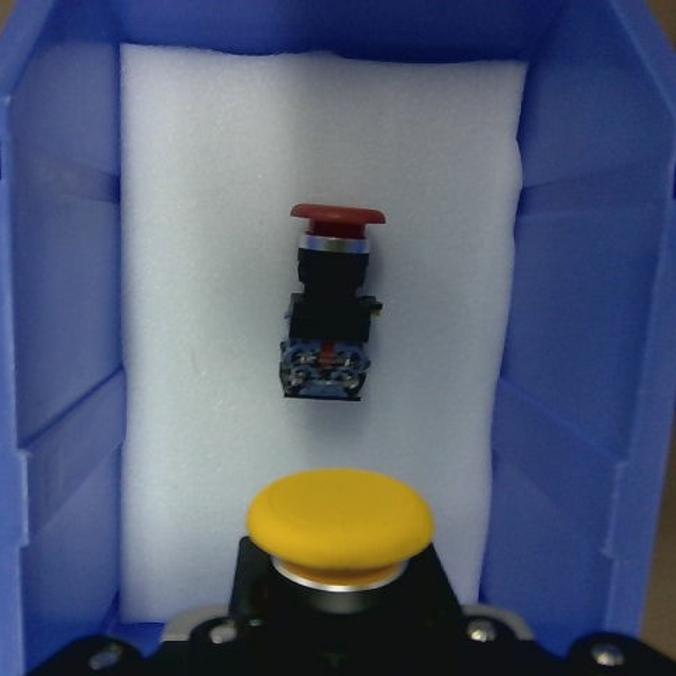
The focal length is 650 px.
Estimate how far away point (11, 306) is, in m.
0.18
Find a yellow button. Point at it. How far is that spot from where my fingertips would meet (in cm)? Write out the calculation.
Where the fingertips would meet: at (344, 574), depth: about 16.0 cm
Yellow button: at (335, 524), depth: about 13.6 cm
Forward = object depth - fingertip depth = 13.6 - 16.0 = -2.4 cm
Right of the fingertips: about -0.4 cm
Down from the fingertips: about -1.9 cm
Straight-line distance = sqrt(forward^2 + right^2 + down^2) = sqrt((-2.4)^2 + (-0.4)^2 + (-1.9)^2) = 3.1 cm
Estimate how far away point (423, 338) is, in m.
0.29
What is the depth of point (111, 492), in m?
0.29
